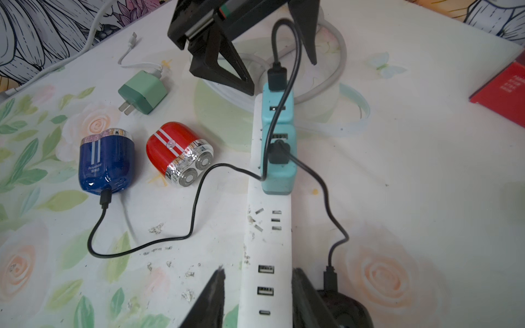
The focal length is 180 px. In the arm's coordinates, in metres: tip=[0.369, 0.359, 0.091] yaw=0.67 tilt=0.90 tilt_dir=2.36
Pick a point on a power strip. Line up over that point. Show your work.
Power strip: pixel (269, 241)
Going straight down, the gripper lands at: (268, 271)
Offset right in the picture ~ 0.002 m
Offset up in the picture ~ 0.020 m
Picture right, in the arm's axes = (cos(yaw), sin(yaw)) = (cos(0.67), sin(0.67)) = (0.784, 0.621)
Picture up, in the arm's axes = (-sin(yaw), cos(yaw)) = (-0.621, 0.784)
Move = offset right * picture right + offset up * picture up = 0.002 * (0.784, 0.621) + 0.020 * (-0.621, 0.784) = (-0.011, 0.017) m
Goal = tip + move = (0.369, 0.359) + (-0.011, 0.017) = (0.358, 0.376) m
Length of the move = sqrt((-0.011)**2 + 0.017**2) = 0.02025 m
Lined up before moving (within 0.02 m)? 0.02025 >= 0.02, so no
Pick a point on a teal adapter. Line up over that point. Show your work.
Teal adapter: pixel (287, 115)
Going straight down, the gripper lands at: (268, 271)
Offset right in the picture ~ 0.020 m
Offset up in the picture ~ 0.101 m
Picture right, in the arm's axes = (cos(yaw), sin(yaw)) = (cos(0.67), sin(0.67)) = (0.784, 0.621)
Picture up, in the arm's axes = (-sin(yaw), cos(yaw)) = (-0.621, 0.784)
Move = offset right * picture right + offset up * picture up = 0.020 * (0.784, 0.621) + 0.101 * (-0.621, 0.784) = (-0.047, 0.092) m
Goal = tip + move = (0.369, 0.359) + (-0.047, 0.092) = (0.322, 0.451) m
Length of the move = sqrt((-0.047)**2 + 0.092**2) = 0.103 m
Lined up before moving (within 0.02 m)? 0.103 >= 0.02, so no
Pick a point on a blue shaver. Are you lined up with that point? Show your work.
Blue shaver: pixel (107, 162)
Going straight down, the gripper lands at: (268, 271)
Offset right in the picture ~ -0.172 m
Offset up in the picture ~ 0.095 m
Picture right, in the arm's axes = (cos(yaw), sin(yaw)) = (cos(0.67), sin(0.67)) = (0.784, 0.621)
Picture up, in the arm's axes = (-sin(yaw), cos(yaw)) = (-0.621, 0.784)
Move = offset right * picture right + offset up * picture up = -0.172 * (0.784, 0.621) + 0.095 * (-0.621, 0.784) = (-0.194, -0.032) m
Goal = tip + move = (0.369, 0.359) + (-0.194, -0.032) = (0.175, 0.327) m
Length of the move = sqrt((-0.194)**2 + (-0.032)**2) = 0.197 m
Lined up (within 0.02 m)? 0.197 >= 0.02, so no
